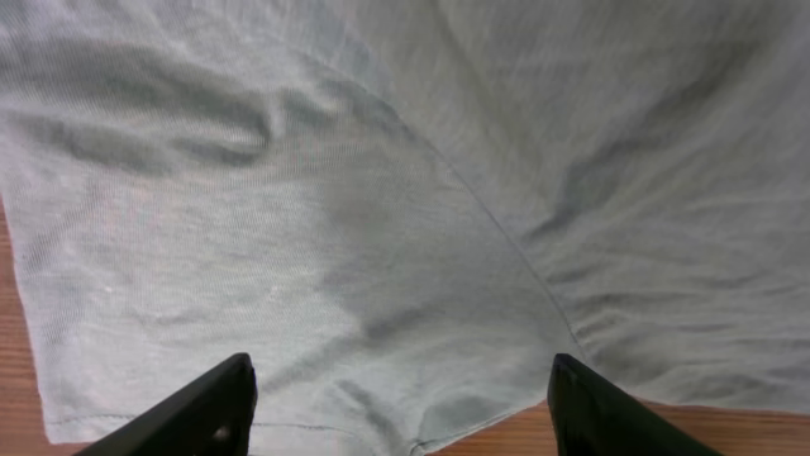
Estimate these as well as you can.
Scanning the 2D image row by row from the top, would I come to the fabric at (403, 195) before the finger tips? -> Yes.
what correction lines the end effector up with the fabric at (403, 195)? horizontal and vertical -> Move 0 in to the right and 1 in up.
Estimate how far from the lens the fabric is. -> Approximately 5 in.
